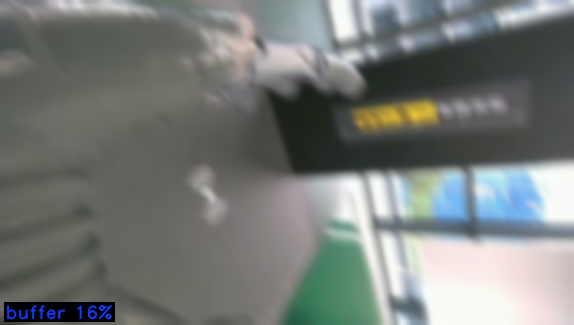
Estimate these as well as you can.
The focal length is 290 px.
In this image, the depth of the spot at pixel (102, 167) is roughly 194 mm.
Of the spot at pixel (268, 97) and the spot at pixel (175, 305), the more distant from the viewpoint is the spot at pixel (268, 97).
